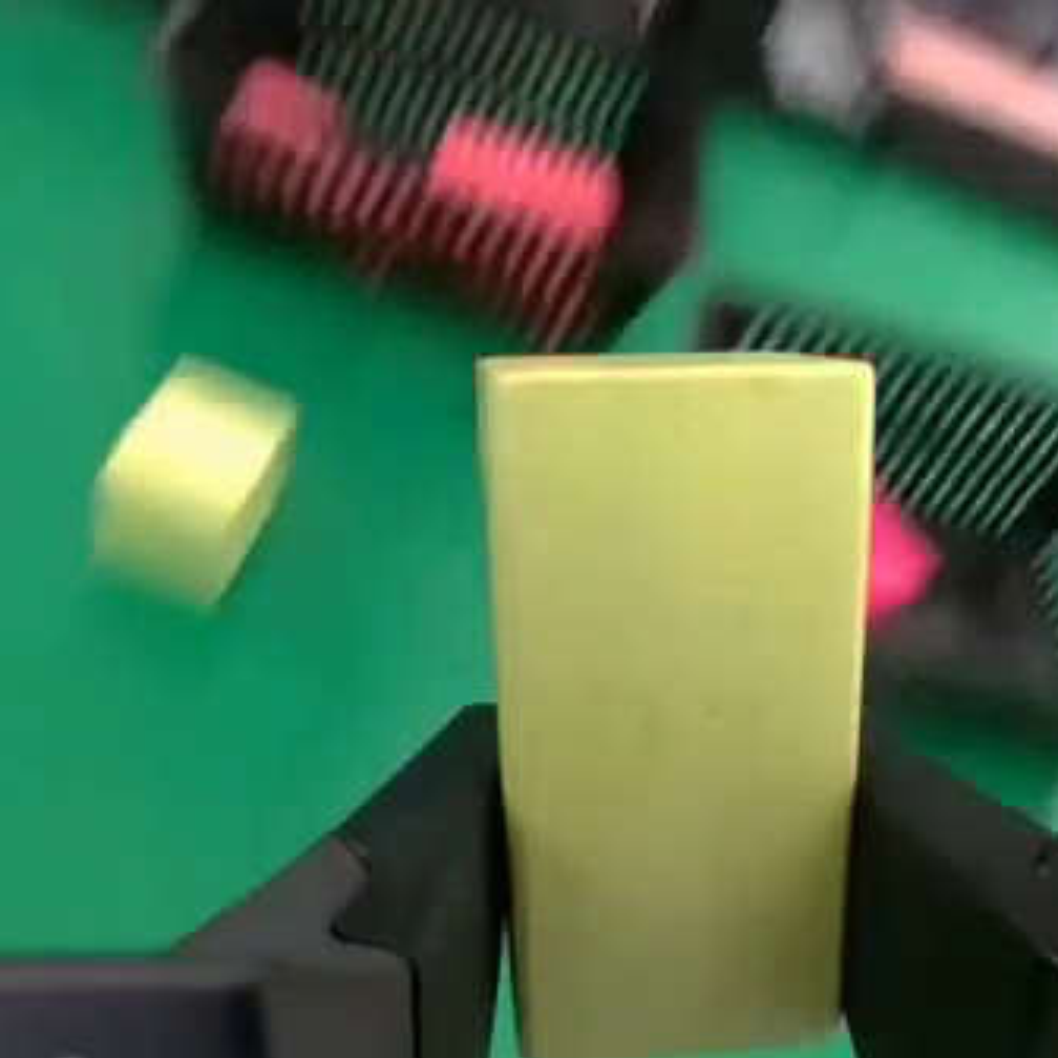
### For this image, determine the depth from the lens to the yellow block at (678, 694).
about 3.2 inches

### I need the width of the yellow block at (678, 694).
about 1.2 inches

